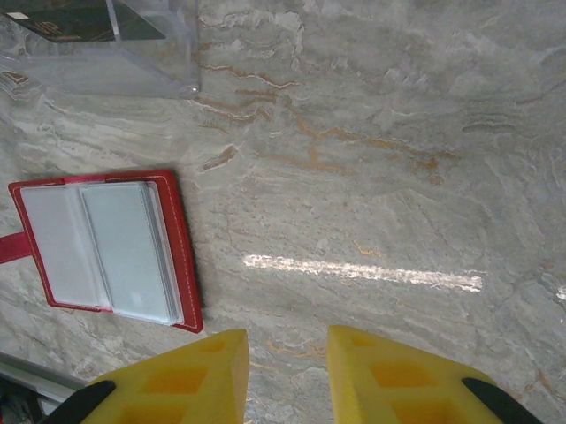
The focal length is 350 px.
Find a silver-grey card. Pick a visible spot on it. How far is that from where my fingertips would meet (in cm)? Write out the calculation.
Where the fingertips would meet: at (288, 343), depth ~ 9.3 cm
Silver-grey card: at (128, 250), depth ~ 22.2 cm
Ahead = object depth - fingertip depth = 22.2 - 9.3 = 12.9 cm
Right of the fingertips ~ -10.1 cm
Down from the fingertips ~ -1.1 cm
Distance = sqrt(ahead**2 + right**2 + down**2) = sqrt(12.9**2 + (-10.1)**2 + (-1.1)**2) = 16.4 cm
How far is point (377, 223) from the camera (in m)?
0.159
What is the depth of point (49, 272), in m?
0.269
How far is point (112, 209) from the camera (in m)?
0.216
